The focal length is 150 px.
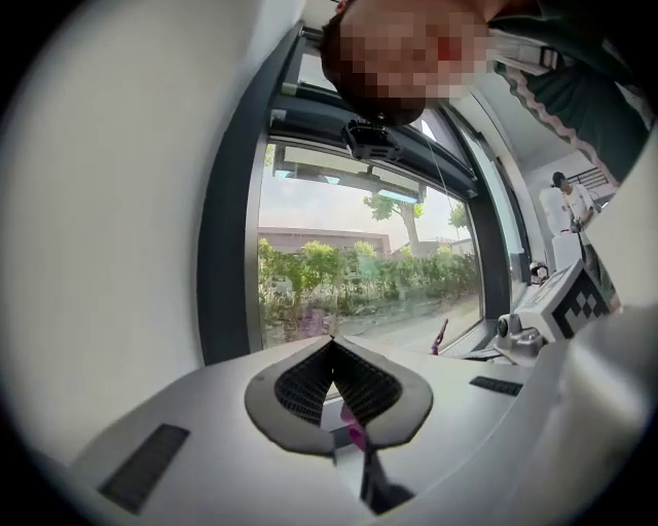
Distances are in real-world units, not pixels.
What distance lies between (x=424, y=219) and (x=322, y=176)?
34.6cm

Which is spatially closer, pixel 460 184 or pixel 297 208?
pixel 297 208

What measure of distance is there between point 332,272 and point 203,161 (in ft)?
0.881

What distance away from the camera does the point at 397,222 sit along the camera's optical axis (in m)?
0.398

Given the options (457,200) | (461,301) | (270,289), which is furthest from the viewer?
(457,200)

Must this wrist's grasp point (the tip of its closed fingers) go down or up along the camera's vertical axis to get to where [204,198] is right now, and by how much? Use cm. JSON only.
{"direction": "up", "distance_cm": 11.4}

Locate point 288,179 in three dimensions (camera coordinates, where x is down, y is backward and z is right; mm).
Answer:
(-177, -303, -88)

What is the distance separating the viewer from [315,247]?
1.008 feet

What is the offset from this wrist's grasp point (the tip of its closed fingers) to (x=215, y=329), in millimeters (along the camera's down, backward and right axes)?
(4, 1, -106)

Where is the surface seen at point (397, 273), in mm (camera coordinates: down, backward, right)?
(30, -373, 170)

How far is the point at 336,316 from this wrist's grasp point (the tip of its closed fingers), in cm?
20.3

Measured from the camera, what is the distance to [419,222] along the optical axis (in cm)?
43.6

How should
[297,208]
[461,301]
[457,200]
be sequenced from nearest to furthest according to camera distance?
1. [297,208]
2. [461,301]
3. [457,200]

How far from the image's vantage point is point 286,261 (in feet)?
0.931

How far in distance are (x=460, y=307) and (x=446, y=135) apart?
2.816 feet

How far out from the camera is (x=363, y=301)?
1.082 ft

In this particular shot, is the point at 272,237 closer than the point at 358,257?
Yes

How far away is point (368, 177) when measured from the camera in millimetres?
384

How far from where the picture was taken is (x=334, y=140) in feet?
1.022

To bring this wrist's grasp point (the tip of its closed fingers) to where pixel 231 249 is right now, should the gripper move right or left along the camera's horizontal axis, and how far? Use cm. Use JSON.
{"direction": "left", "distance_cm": 9.5}

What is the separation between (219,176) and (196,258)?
86 millimetres

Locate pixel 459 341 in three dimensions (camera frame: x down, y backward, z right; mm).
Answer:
(265, -394, 428)

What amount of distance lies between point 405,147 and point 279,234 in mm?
386

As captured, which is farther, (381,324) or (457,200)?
(457,200)

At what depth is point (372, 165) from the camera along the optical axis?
396 millimetres

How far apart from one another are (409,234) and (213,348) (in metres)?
0.472

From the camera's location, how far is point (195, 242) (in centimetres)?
11.1
